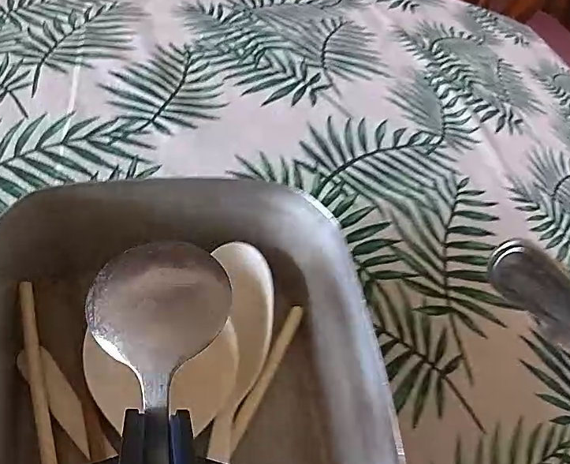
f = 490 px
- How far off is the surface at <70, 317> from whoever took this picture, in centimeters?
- 17.3 cm.
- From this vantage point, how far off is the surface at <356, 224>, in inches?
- 10.2 in.
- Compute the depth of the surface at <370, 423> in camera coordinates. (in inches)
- 5.7 in.
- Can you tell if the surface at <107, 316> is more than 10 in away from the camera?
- No.
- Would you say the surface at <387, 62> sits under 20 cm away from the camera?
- No.
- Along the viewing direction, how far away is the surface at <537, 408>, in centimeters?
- 22.0 cm.
